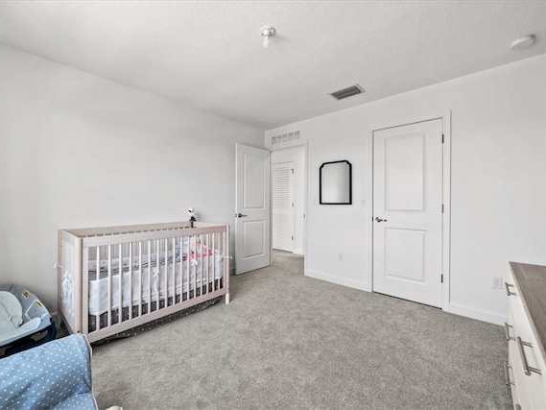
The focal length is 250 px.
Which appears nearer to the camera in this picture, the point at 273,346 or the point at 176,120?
the point at 273,346

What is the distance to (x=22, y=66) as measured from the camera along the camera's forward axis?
76.6 inches

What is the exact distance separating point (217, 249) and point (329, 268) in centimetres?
162

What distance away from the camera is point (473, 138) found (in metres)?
2.30

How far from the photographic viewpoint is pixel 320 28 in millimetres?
1687

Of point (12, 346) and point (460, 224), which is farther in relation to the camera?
point (460, 224)

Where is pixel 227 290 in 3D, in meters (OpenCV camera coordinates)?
(-0.47, 0.89, 2.56)

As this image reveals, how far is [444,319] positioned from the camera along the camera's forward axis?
2.28 metres

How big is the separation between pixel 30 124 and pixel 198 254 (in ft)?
5.79

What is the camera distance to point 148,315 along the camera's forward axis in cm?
197

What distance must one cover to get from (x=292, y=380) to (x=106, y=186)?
235cm

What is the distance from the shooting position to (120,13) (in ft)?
5.05

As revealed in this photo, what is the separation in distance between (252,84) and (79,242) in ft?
6.71

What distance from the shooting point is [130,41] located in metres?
1.82

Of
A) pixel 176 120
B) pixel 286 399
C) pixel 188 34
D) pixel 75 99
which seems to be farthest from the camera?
pixel 176 120

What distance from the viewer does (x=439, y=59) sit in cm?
206

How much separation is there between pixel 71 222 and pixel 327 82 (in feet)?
9.04

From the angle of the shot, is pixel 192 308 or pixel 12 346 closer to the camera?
pixel 12 346

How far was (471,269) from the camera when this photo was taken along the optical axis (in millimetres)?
2331

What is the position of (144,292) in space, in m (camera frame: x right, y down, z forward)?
(-1.06, 0.72, 1.99)

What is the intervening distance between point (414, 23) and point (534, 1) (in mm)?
625

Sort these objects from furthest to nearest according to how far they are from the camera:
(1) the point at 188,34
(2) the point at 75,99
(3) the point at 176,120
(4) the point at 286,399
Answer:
(3) the point at 176,120 → (2) the point at 75,99 → (1) the point at 188,34 → (4) the point at 286,399

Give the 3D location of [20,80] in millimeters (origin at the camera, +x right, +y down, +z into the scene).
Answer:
(-2044, -1010, 1943)
